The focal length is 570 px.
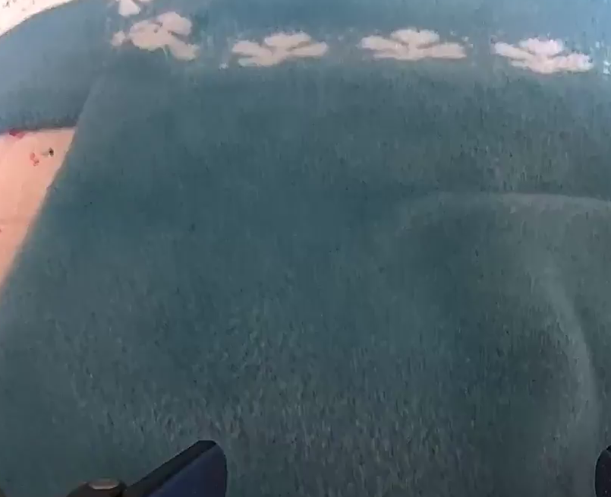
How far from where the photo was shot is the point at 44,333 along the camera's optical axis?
172mm

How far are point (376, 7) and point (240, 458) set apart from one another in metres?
0.274

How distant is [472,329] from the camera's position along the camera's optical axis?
0.163m

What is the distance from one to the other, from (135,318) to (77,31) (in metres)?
0.237

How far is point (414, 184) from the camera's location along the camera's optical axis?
0.216 meters

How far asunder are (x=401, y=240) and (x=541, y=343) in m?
0.063

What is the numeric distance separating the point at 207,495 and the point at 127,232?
4.44 inches

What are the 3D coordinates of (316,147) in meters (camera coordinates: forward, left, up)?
(0.233, -0.004, 0.042)

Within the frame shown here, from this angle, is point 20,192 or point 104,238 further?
point 20,192

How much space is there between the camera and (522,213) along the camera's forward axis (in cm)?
19.7

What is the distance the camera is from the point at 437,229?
196 mm

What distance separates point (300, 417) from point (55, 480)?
7.5 centimetres

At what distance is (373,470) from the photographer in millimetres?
143

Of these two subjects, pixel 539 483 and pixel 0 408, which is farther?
pixel 0 408

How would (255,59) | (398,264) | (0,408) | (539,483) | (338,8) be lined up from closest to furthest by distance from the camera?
(539,483), (0,408), (398,264), (255,59), (338,8)

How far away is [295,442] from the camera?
150 millimetres

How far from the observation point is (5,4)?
1.352ft

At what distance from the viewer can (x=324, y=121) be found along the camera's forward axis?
24.3 cm

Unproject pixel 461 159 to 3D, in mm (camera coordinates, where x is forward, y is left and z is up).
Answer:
(224, -62, 37)

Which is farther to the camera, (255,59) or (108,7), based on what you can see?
(108,7)

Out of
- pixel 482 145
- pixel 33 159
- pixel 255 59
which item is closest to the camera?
pixel 482 145

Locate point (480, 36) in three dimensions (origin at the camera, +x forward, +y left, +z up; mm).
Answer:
(295, -94, 122)

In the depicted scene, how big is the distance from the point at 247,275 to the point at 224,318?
1.8cm
